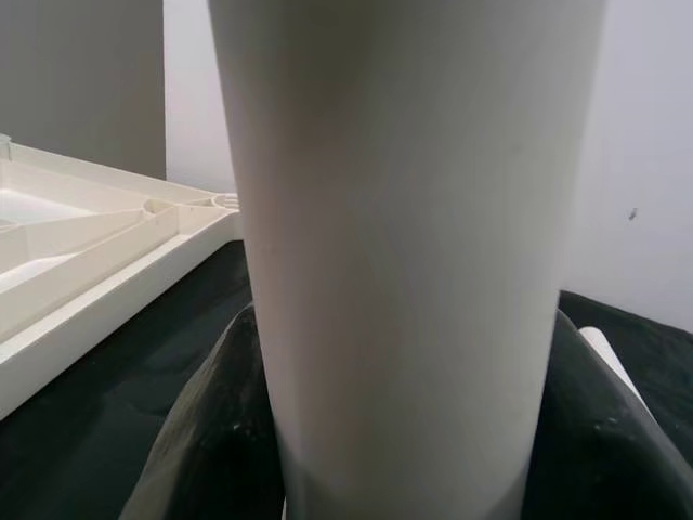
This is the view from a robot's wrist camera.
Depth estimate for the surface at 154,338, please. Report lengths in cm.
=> 29.5cm.
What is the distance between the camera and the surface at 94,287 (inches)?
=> 12.3in.
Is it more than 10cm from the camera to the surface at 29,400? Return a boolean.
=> True
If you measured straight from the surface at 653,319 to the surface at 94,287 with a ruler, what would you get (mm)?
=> 535mm.
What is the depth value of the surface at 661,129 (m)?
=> 0.414m.
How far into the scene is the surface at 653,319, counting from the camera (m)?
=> 0.468m.
